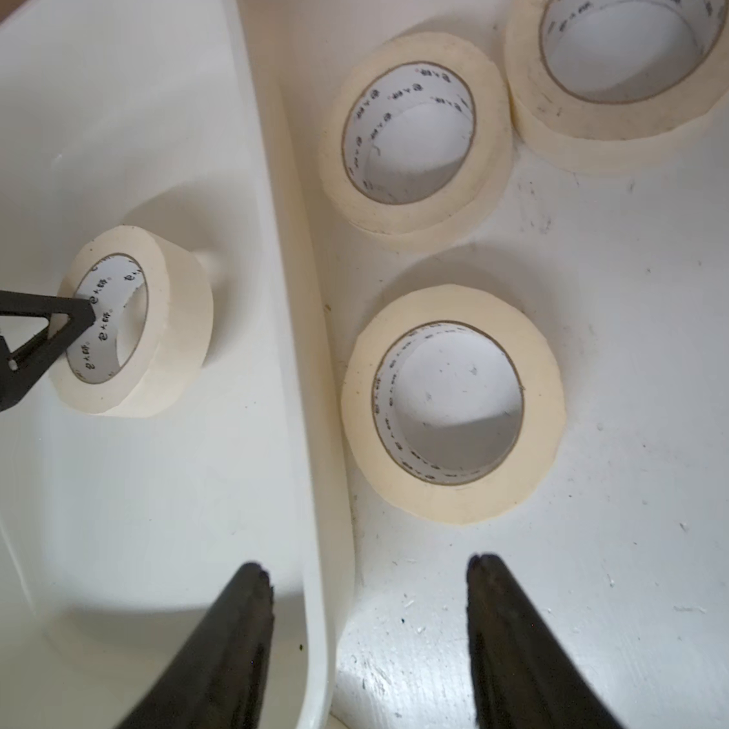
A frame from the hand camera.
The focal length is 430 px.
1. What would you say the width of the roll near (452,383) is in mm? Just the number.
113
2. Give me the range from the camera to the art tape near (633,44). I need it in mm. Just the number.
244
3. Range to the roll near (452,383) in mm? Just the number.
263
